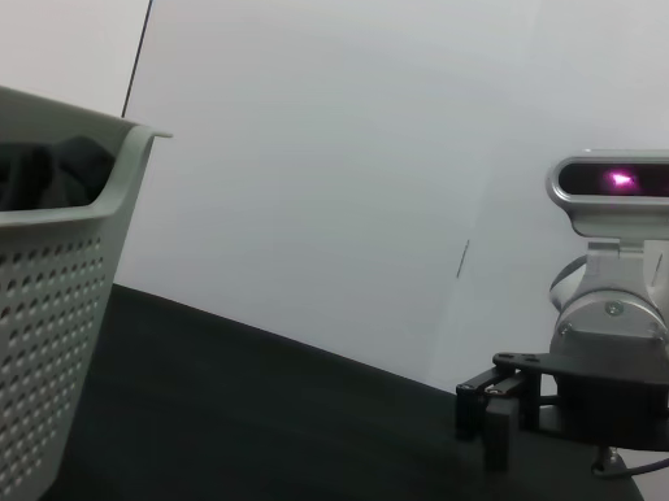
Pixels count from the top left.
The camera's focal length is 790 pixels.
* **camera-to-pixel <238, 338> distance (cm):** 84.8
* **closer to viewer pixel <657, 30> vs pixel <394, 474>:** pixel <394, 474>
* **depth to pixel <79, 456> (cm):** 51.6
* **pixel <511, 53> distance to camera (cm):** 80.5
